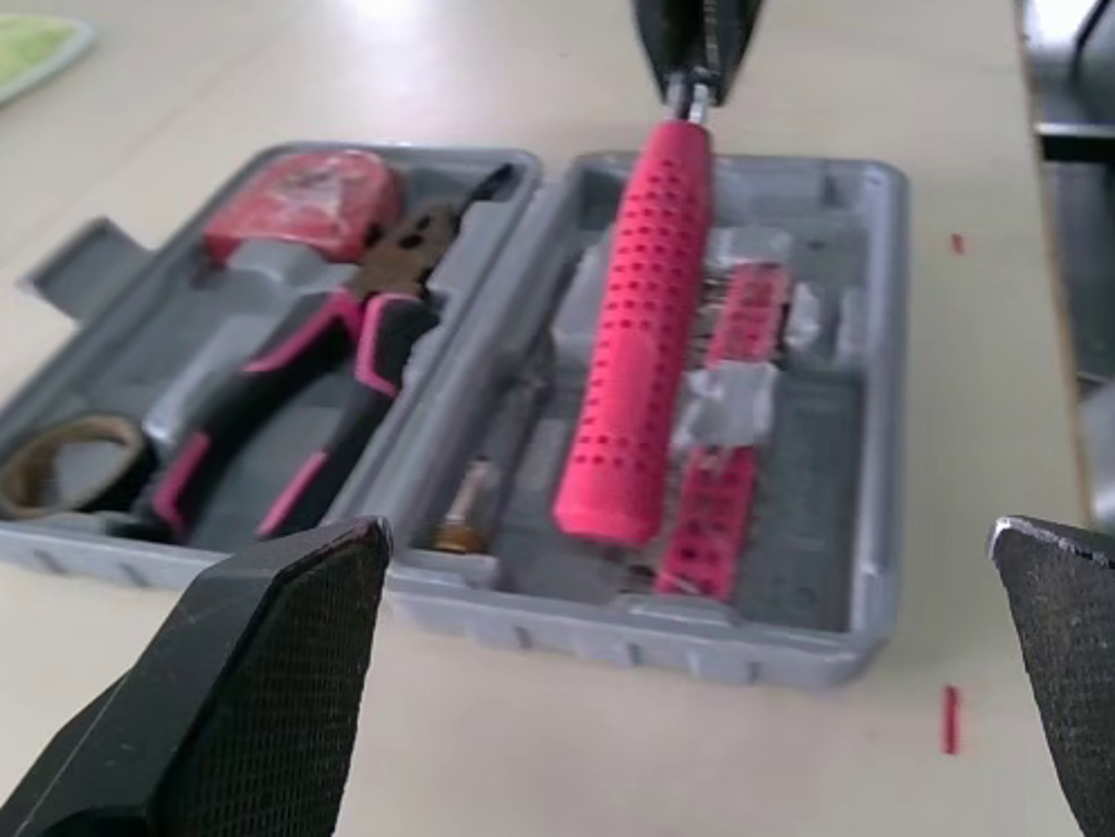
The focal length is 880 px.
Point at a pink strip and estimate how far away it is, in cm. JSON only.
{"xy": [709, 469], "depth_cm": 21.3}
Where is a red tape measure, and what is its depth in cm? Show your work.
Pixel: (302, 194)
Edges: (220, 208), (400, 204)
Apparent span = √((400 − 220)² + (208 − 204)²) = 180 px
Physical span ≈ 6.5 cm
Depth = focal length × physical span / apparent span = 880 × 6.5 / 180 = 31.8 cm
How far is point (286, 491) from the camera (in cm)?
21.7
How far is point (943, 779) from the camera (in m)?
0.17
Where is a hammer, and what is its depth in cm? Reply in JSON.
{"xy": [632, 322], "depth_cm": 19.2}
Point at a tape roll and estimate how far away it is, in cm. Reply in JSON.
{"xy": [59, 464], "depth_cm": 24.0}
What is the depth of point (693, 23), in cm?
22.2
